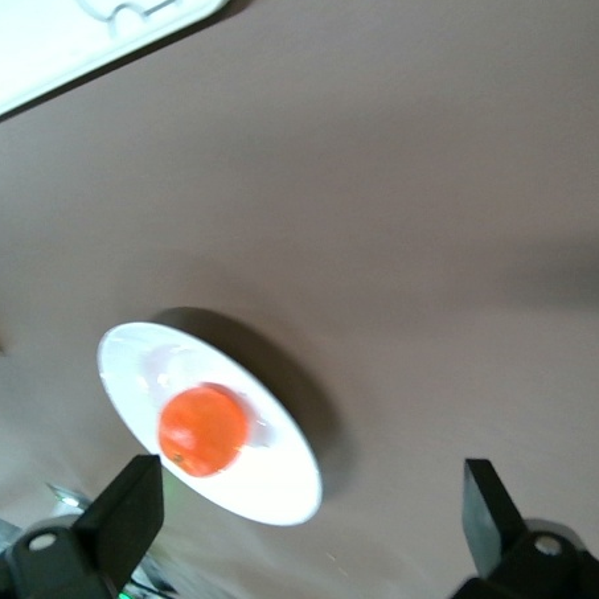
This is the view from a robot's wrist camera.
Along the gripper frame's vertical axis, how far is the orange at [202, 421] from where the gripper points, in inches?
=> down 3.0 inches
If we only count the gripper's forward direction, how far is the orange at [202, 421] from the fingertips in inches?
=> approx. 9.3 inches
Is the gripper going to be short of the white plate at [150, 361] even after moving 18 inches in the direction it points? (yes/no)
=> no
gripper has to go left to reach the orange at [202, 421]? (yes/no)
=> yes
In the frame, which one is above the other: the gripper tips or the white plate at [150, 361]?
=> the white plate at [150, 361]
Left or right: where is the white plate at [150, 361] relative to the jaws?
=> left
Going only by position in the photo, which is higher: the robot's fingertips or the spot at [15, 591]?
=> the robot's fingertips
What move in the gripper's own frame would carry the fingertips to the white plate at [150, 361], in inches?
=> left 6.3 inches, then down 1.6 inches, then forward 11.0 inches
